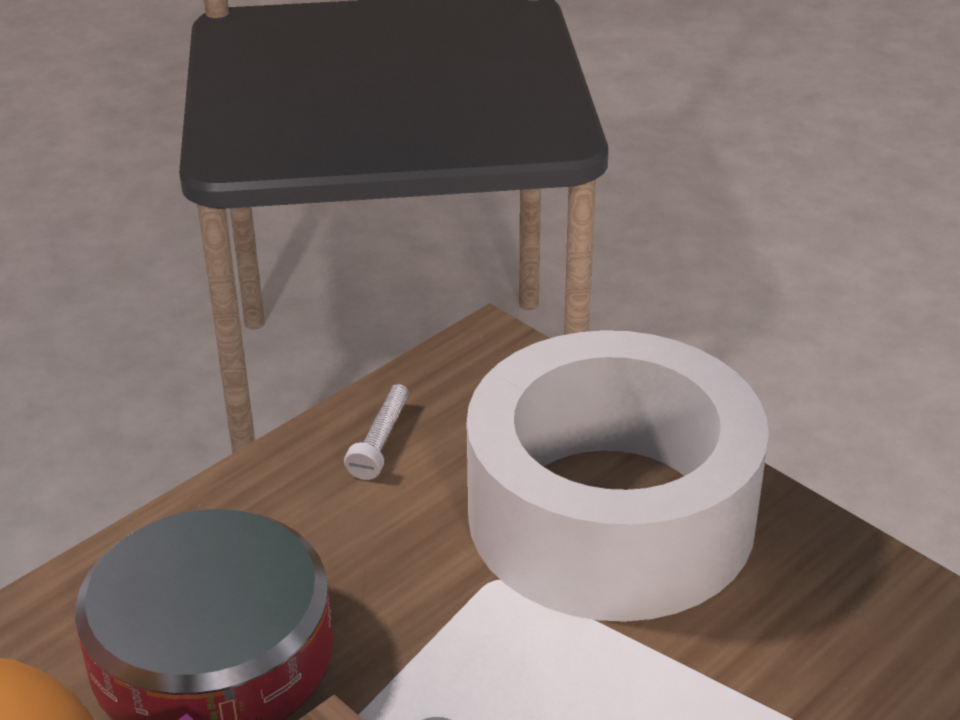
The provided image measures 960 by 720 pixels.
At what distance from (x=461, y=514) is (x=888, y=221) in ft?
6.067

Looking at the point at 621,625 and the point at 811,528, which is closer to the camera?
the point at 621,625

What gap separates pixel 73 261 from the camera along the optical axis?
88.91 inches

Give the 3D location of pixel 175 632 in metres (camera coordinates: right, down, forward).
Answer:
(-0.100, 0.089, 0.509)

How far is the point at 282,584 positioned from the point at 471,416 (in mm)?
97

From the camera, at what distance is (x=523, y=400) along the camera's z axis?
58.9 cm

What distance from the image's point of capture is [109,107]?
262.5 centimetres

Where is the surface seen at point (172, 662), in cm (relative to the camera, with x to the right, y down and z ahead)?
(-9.9, 9.7, 49.9)

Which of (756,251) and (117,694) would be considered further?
(756,251)

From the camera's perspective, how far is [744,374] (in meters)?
2.036

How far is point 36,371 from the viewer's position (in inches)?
80.84

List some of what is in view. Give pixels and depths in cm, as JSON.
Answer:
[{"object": "bolt", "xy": [368, 451], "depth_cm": 61.1}]

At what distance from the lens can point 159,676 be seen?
1.626 ft

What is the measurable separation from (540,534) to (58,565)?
184mm

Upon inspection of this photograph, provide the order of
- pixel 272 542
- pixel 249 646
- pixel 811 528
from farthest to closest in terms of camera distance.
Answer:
1. pixel 811 528
2. pixel 272 542
3. pixel 249 646

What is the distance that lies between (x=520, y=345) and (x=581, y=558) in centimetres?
16.6

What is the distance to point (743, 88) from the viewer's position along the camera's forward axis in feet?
8.729

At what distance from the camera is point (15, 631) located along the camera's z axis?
1.828 feet
